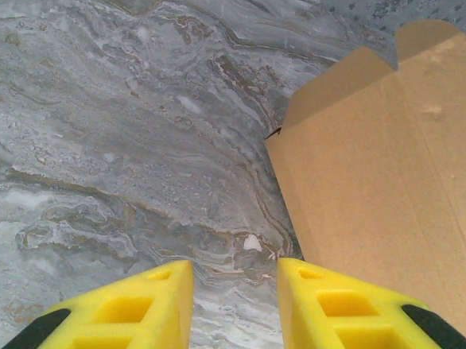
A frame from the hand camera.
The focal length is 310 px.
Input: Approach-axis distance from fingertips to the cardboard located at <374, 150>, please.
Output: Approximately 15.1cm
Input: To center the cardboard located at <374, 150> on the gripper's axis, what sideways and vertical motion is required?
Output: Right: 10.9cm / down: 2.6cm
